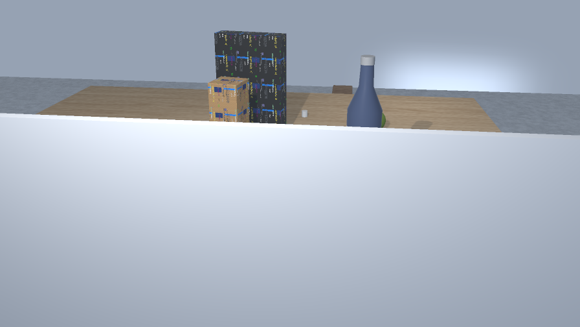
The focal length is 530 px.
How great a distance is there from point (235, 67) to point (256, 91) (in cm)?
8.8

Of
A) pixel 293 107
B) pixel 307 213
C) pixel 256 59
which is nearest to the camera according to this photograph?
pixel 307 213

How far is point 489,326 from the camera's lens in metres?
0.903

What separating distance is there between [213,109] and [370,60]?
0.413 m

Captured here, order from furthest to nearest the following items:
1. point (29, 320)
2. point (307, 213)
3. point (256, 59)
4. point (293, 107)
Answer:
1. point (293, 107)
2. point (256, 59)
3. point (29, 320)
4. point (307, 213)

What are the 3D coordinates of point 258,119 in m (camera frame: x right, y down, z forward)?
(-0.089, -0.124, 1.492)

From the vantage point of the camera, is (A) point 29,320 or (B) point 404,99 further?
(B) point 404,99

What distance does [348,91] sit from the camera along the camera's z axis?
2766 millimetres

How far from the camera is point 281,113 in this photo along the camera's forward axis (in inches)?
57.84

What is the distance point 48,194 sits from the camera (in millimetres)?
902

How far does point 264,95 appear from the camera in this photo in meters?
1.459

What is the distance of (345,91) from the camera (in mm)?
2779

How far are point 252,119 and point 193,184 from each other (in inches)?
25.77

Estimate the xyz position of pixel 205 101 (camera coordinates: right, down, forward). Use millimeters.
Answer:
(-304, -223, 1897)

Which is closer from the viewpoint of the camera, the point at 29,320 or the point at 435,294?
the point at 435,294

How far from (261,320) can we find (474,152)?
0.472 m

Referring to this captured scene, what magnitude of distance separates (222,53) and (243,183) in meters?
0.694

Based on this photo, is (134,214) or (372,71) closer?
(134,214)

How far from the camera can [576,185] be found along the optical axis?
0.793 meters

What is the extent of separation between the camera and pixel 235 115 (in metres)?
1.276

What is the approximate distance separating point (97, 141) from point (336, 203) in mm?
401

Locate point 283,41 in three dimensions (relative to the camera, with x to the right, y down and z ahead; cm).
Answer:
(-1.8, -32.6, 141.3)

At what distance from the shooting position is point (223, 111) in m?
1.282
